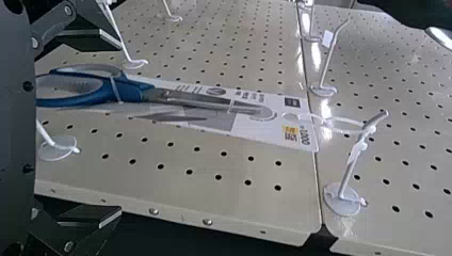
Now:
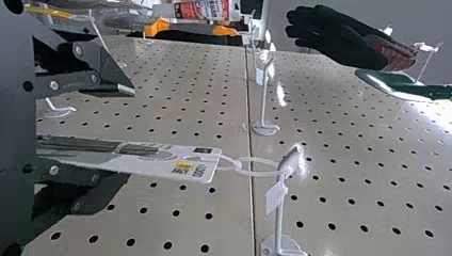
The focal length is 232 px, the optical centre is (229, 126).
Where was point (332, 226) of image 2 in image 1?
[386, 181]
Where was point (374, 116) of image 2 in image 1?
[434, 84]
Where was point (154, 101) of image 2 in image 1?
[215, 57]
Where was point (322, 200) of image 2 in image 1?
[377, 159]
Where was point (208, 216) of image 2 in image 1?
[277, 163]
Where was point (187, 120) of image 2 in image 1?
[248, 77]
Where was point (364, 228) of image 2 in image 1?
[416, 186]
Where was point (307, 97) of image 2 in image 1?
[364, 60]
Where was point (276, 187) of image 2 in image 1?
[360, 143]
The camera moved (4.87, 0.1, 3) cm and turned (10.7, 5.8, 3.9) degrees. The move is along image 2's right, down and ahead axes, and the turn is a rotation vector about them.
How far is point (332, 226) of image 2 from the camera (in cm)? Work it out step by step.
Same point in image 1: (386, 181)
Lens distortion: small
Corrected for the turn = (386, 181) rotated by (-10.7, -5.8, -3.9) degrees = (366, 214)
Disparity in x = 366 - 332 = 34 px
Pixels from centre = 366 - 229 = 137 px
Depth = (focal length × move right - pixels from centre × move ahead) / disparity = (232 × 4.87 - 137 × 3) / 34 = (1129.84 - 411) / 34 = 718.84 / 34 = 21.1 cm
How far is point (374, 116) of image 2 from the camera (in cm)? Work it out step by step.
Same point in image 1: (434, 84)
Lens distortion: small
Corrected for the turn = (434, 84) rotated by (-10.7, -5.8, -3.9) degrees = (391, 118)
Disparity in x = 391 - 374 = 17 px
Pixels from centre = 391 - 229 = 162 px
Depth = (focal length × move right - pixels from centre × move ahead) / disparity = (232 × 4.87 - 162 × 3) / 17 = (1129.84 - 486) / 17 = 643.84 / 17 = 37.9 cm
